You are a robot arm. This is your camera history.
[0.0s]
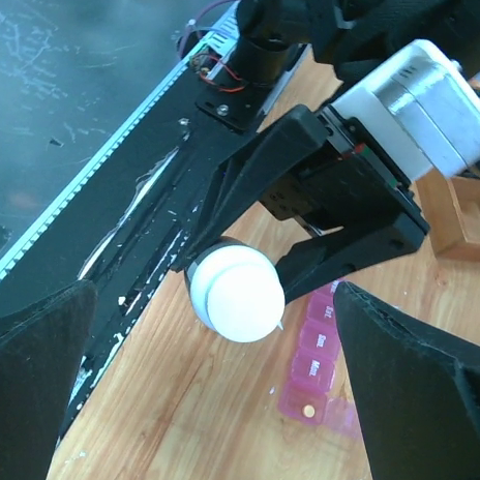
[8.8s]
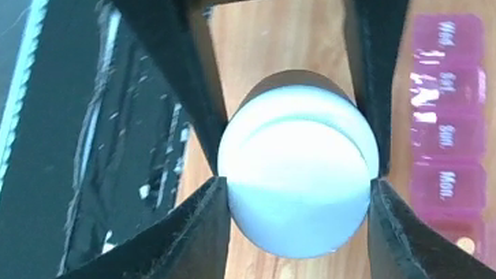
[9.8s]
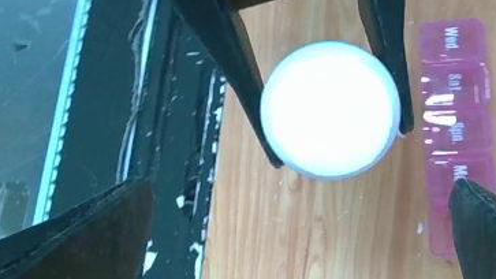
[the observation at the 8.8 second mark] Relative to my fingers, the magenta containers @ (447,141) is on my right.
